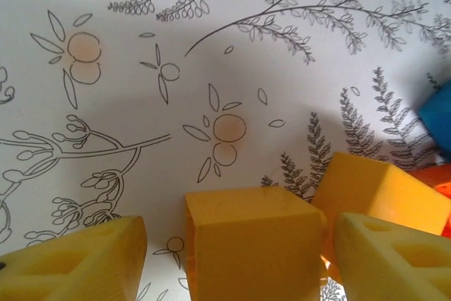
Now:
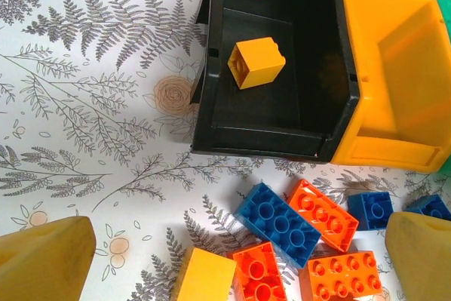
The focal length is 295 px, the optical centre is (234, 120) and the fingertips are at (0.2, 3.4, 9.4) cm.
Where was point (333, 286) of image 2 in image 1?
out of view
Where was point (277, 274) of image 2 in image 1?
out of view
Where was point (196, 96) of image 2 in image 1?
out of view
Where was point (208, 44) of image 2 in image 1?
out of view
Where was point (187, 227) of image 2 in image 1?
[343, 118]
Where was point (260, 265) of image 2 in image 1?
out of view
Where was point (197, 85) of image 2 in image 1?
out of view
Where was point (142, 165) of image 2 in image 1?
out of view
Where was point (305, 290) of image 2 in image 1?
out of view
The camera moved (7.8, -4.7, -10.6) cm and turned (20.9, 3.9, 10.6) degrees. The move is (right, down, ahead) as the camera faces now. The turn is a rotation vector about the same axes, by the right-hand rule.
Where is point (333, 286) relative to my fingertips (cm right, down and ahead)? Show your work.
In image 1: out of view, so can't triangulate
Estimated depth: about 22.5 cm
Right of the camera: about 7.7 cm
Down from the camera: about 12.8 cm
Offset = (right, down, depth) - fingertips = (7.7, 12.8, 22.5) - (0.2, 3.4, 9.4) = (7.5, 9.4, 13.1) cm
Between the fingers? no
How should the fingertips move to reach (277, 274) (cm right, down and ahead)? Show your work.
In image 1: out of view, so can't triangulate
Estimated depth: about 21.4 cm
Right of the camera: about 3.2 cm
Down from the camera: about 11.3 cm
Offset = (right, down, depth) - fingertips = (3.2, 11.3, 21.4) - (0.2, 3.4, 9.4) = (3.0, 7.9, 12.0) cm
Between the fingers? no
